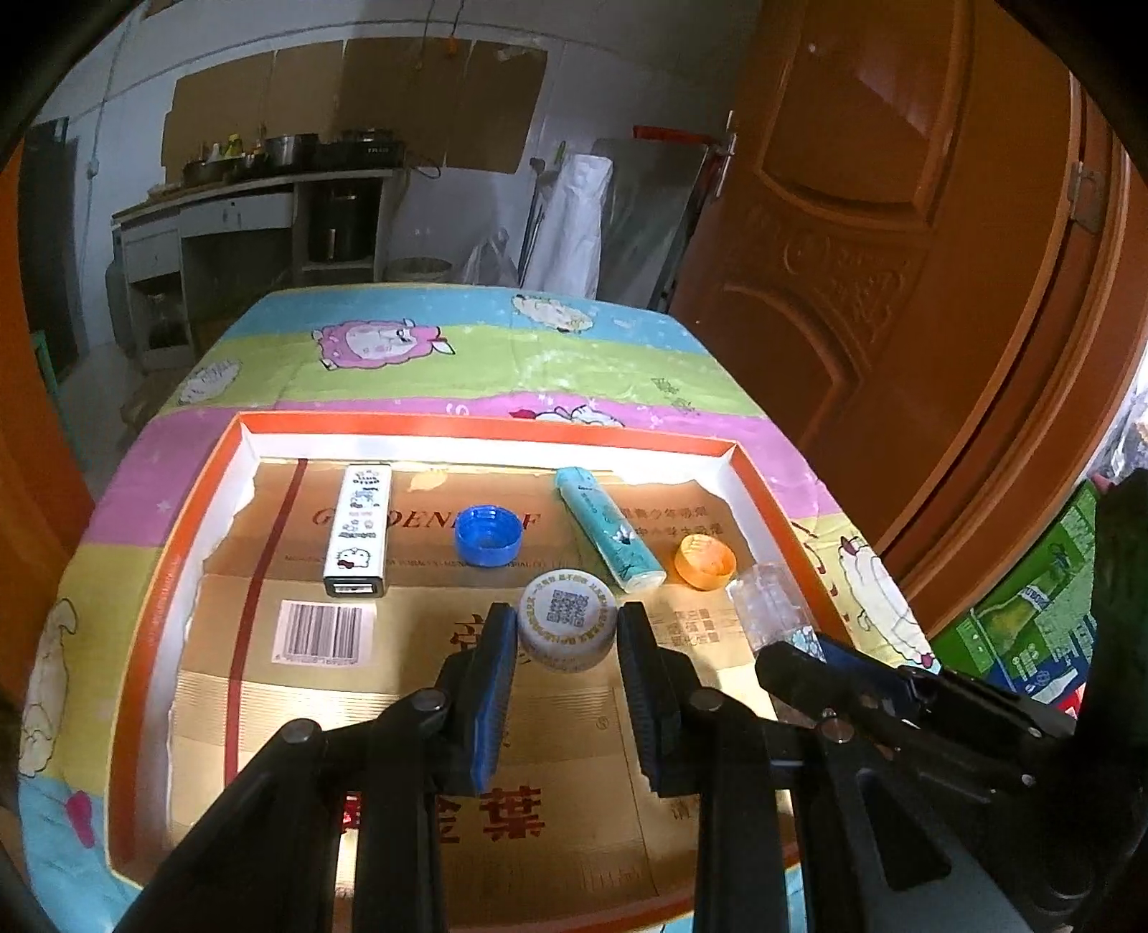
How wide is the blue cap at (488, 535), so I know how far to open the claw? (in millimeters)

31 mm.

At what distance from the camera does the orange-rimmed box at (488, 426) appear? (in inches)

9 in.

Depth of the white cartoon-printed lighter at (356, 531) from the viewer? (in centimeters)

17 cm.

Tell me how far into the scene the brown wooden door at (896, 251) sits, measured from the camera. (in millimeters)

421 mm.

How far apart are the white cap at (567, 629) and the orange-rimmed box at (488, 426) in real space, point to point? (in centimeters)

14 cm.

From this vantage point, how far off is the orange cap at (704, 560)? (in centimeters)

21 cm.

